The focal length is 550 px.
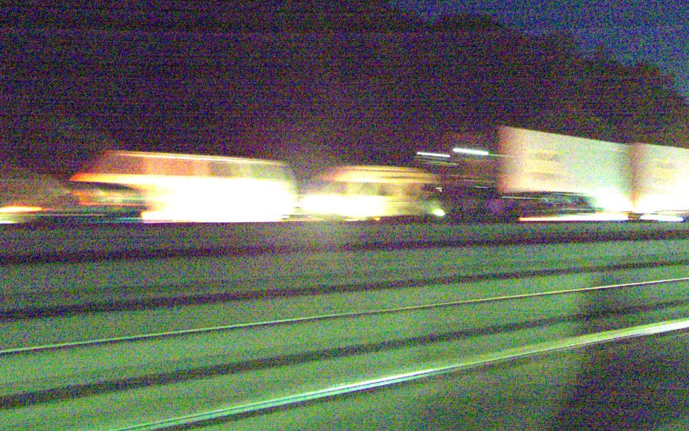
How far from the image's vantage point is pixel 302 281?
2724 millimetres

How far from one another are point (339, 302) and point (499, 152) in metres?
18.7

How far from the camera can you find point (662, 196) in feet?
88.3

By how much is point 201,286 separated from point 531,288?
2167 millimetres

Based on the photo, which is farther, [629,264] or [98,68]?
[98,68]

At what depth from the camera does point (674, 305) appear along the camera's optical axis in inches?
181

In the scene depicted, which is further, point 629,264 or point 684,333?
point 684,333

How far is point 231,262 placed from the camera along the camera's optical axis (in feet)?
7.91

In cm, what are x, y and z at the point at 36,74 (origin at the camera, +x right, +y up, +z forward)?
(-3554, 1554, 6139)

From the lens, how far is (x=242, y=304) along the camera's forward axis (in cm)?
248

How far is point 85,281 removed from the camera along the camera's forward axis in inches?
81.8

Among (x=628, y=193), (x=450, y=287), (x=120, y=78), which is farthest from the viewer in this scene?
(x=120, y=78)

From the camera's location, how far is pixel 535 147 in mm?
21289

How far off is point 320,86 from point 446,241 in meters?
75.9

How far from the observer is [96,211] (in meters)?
9.61

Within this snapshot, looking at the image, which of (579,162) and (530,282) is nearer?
(530,282)

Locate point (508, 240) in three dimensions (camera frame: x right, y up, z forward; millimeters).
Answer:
(1104, -161, 3789)

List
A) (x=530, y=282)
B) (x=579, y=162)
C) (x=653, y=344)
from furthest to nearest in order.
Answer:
1. (x=579, y=162)
2. (x=653, y=344)
3. (x=530, y=282)

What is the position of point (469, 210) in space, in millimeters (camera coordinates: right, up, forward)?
(1919, 82, 8599)

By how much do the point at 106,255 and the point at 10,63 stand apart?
72789 millimetres

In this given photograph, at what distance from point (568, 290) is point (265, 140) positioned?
71415 mm

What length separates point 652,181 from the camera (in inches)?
1033

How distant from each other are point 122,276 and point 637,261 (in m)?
3.80
